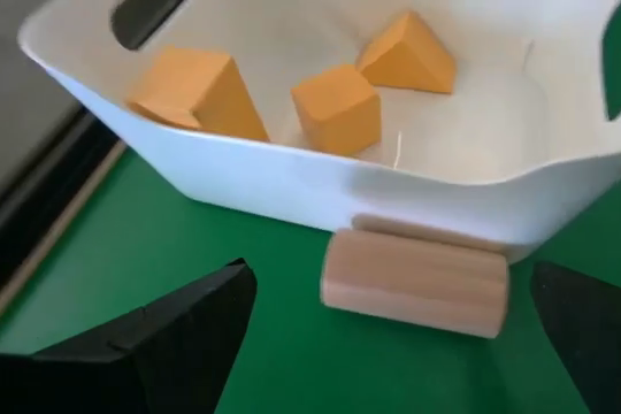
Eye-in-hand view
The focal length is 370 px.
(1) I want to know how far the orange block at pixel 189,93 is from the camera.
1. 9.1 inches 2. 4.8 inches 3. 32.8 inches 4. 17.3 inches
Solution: 2
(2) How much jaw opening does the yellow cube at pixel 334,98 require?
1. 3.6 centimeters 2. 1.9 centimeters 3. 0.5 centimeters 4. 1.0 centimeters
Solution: 1
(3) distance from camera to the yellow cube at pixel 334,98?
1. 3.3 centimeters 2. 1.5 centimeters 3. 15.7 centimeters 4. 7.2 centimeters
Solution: 3
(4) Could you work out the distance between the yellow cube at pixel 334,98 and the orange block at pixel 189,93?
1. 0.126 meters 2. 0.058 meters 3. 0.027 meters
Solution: 2
